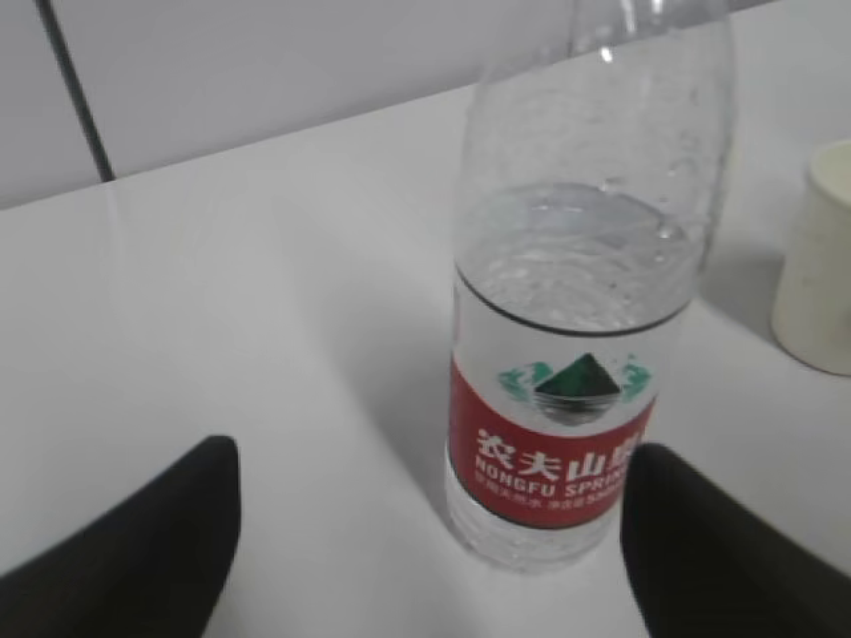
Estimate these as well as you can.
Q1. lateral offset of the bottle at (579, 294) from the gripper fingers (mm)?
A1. I need to move sideways to line up with the bottle at (579, 294), and the move is 32 mm to the right.

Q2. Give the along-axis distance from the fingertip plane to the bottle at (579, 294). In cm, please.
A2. To be level with the bottle at (579, 294), the gripper must still advance 3.6 cm.

